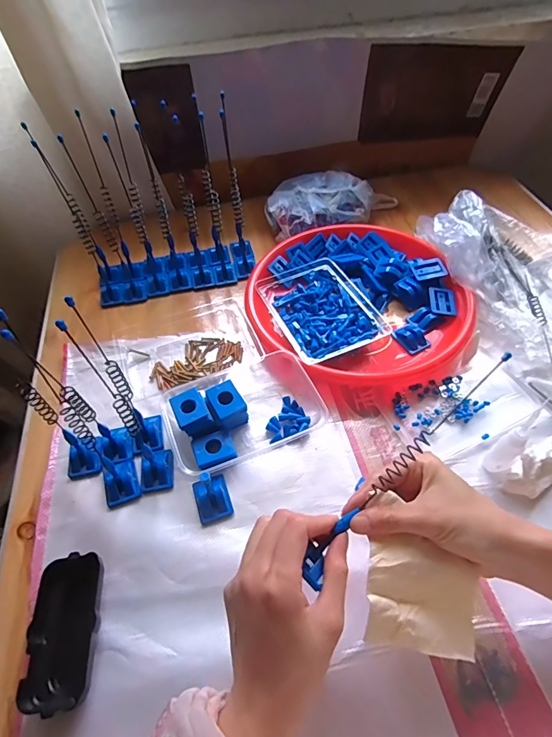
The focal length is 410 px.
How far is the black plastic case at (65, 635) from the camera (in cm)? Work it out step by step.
Opposite edges: (75, 552), (48, 718)
Actual size ~ 14.0 cm
Size in the image = sqrt((75 - 48)**2 + (718 - 552)**2) = 168 px
Depth = focal length * actual size / size in the image = 410 * 14.0 / 168 = 34.2 cm
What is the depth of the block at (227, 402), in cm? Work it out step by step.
Opposite edges: (216, 384), (238, 428)
Actual size ~ 5.5 cm
Size in the image = sqrt((238 - 216)**2 + (428 - 384)**2) = 49 px
Depth = focal length * actual size / size in the image = 410 * 5.5 / 49 = 46.0 cm
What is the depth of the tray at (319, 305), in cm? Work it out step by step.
Opposite edges: (293, 268), (351, 350)
Actual size ~ 13.6 cm
Size in the image = sqrt((351 - 293)**2 + (350 - 268)**2) = 100 px
Depth = focal length * actual size / size in the image = 410 * 13.6 / 100 = 55.8 cm
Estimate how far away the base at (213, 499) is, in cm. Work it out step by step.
Opposite edges: (204, 472), (218, 522)
Actual size ~ 5.3 cm
Size in the image = sqrt((218 - 204)**2 + (522 - 472)**2) = 52 px
Depth = focal length * actual size / size in the image = 410 * 5.3 / 52 = 41.8 cm
